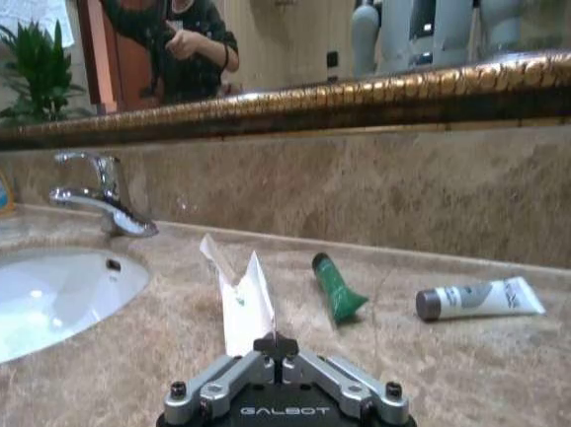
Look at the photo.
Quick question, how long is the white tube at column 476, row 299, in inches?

It measures roughly 4.6 inches.

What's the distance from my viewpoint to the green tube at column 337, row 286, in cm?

The green tube at column 337, row 286 sits about 33.1 centimeters away.

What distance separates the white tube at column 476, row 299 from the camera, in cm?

About 29.8 centimeters.

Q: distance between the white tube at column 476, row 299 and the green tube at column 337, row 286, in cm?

roughly 12.7 centimeters

